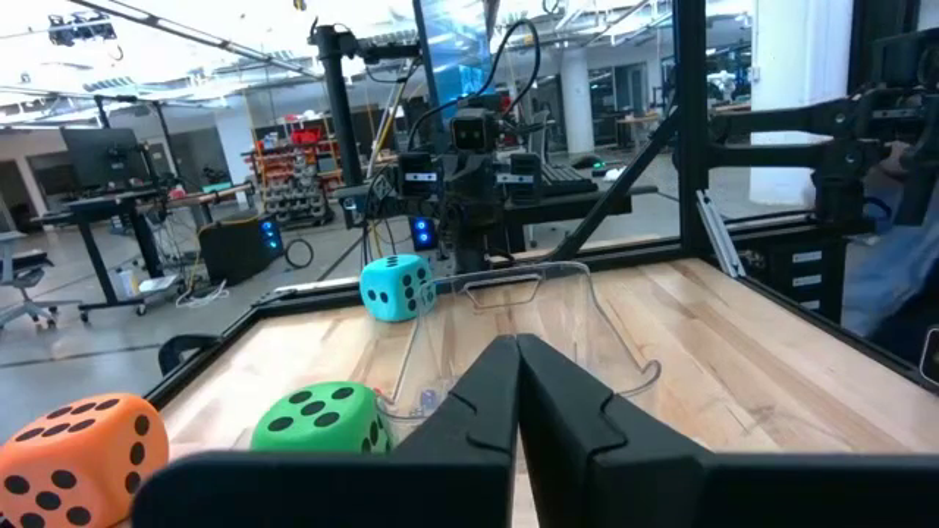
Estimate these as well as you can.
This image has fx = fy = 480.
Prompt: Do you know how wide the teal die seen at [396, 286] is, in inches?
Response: 4.5 inches

